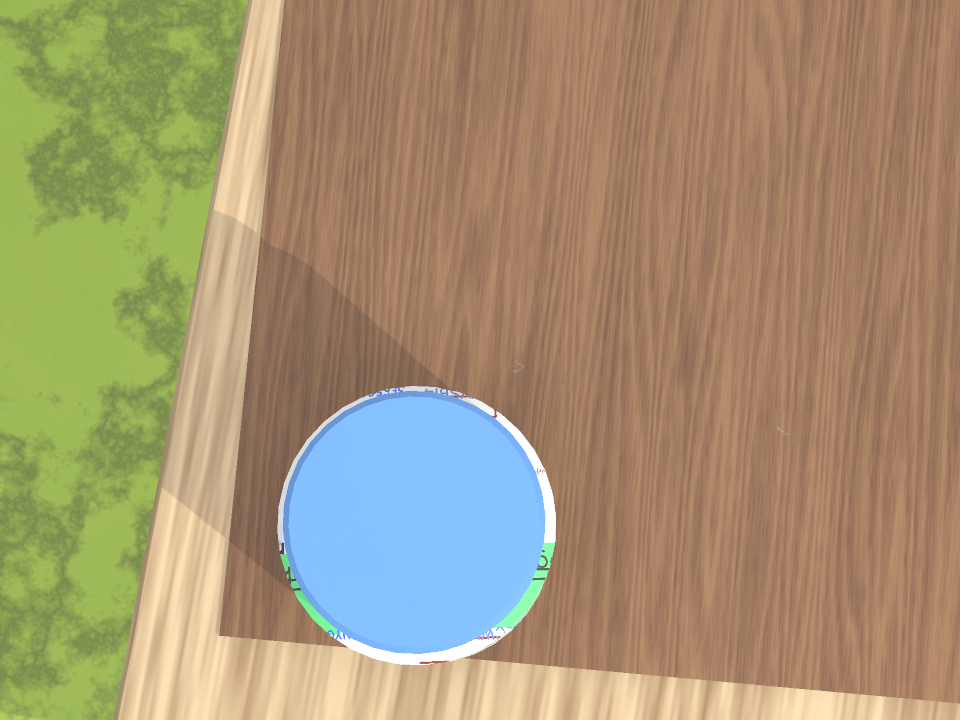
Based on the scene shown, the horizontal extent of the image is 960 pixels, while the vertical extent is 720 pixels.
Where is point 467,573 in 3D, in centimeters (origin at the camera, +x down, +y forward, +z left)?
(6.5, 72.7, 0.4)

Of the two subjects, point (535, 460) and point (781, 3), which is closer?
point (535, 460)

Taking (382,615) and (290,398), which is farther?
(290,398)

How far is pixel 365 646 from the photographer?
742 mm

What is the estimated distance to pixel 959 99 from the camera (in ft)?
2.75

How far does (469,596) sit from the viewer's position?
28.58 inches

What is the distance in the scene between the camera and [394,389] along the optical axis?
0.75 m

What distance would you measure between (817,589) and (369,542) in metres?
0.18

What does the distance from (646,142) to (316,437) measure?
0.18 meters

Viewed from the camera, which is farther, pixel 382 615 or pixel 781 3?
pixel 781 3

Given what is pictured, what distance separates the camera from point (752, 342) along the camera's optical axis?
831 millimetres

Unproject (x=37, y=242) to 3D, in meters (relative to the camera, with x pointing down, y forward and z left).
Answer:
(-0.073, 1.472, 0.274)

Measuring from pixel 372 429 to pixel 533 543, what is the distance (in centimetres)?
6.1

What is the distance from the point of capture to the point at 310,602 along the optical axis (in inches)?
28.68

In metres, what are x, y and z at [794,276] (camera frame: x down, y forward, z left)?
(-0.029, 0.833, -0.110)

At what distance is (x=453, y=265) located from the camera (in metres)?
0.84

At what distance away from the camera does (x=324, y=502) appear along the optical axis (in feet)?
2.40

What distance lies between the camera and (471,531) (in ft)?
2.39

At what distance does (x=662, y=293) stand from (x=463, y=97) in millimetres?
99

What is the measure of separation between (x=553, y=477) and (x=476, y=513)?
3.98 inches

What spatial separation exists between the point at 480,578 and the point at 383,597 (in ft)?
0.10
